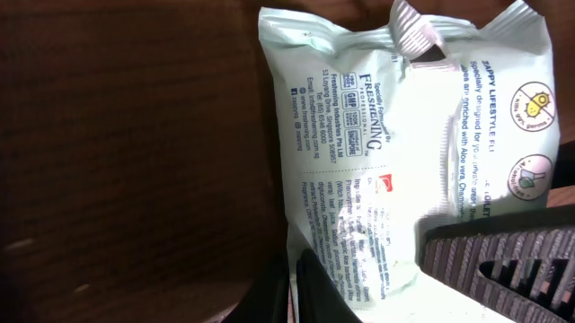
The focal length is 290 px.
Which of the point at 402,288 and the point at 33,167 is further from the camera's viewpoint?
the point at 402,288

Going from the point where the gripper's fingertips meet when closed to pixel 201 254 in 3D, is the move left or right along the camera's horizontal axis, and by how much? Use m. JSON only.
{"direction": "left", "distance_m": 0.025}

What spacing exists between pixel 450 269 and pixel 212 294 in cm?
7.1

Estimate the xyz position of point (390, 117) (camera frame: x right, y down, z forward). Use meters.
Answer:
(0.028, -0.012, 0.081)

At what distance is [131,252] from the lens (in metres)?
0.079

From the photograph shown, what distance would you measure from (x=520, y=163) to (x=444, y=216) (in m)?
0.027

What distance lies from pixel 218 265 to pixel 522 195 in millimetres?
96

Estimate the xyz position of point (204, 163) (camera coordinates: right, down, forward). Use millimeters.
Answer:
(-25, 1, 85)

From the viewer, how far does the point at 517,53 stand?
84mm

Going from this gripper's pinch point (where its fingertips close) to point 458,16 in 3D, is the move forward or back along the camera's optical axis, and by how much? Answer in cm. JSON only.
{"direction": "forward", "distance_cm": 2.9}

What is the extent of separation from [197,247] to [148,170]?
0.087 feet

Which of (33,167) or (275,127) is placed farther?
(275,127)

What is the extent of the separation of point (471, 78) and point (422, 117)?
0.017 meters

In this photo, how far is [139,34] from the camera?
76mm

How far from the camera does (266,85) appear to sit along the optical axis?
0.092 m

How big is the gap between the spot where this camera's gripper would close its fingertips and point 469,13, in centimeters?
13.2

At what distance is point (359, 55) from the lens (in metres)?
0.081

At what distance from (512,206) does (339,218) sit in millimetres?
55

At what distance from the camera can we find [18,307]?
0.229ft

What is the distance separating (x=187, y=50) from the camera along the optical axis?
0.081 m

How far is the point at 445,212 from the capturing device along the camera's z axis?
89 mm

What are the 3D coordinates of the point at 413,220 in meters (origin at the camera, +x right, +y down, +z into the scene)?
(0.037, 0.018, 0.088)

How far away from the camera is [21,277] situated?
0.070m

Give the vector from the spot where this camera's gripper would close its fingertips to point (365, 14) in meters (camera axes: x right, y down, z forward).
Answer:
(0.028, -0.087, 0.010)
